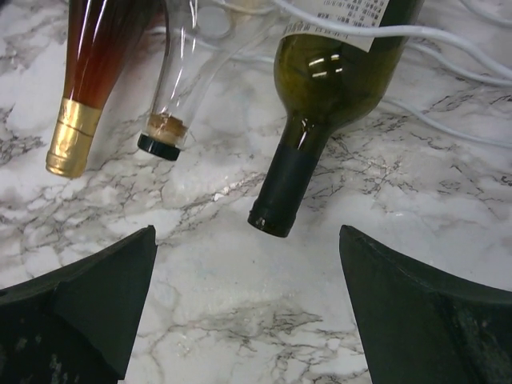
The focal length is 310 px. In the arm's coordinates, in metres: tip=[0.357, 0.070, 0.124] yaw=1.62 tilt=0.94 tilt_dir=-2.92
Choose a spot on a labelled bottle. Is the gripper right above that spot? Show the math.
Labelled bottle: at (212, 30)
Going straight down, the gripper lands at: (268, 229)
Offset right in the picture ≈ -0.053 m
Offset up in the picture ≈ 0.160 m
Picture right, in the arm's axes = (cos(yaw), sin(yaw)) = (cos(1.62), sin(1.62)) = (-0.049, 0.999)
Picture up, in the arm's axes = (-sin(yaw), cos(yaw)) = (-0.999, -0.049)
Move = offset right × picture right + offset up × picture up = -0.053 × (-0.049, 0.999) + 0.160 × (-0.999, -0.049) = (-0.157, -0.061) m
Target = tip + move = (0.357, 0.070) + (-0.157, -0.061) = (0.200, 0.009) m
Length of the move = √((-0.157)² + (-0.061)²) = 0.168 m
Lined up (within 0.02 m)? 0.168 ≥ 0.02, so no
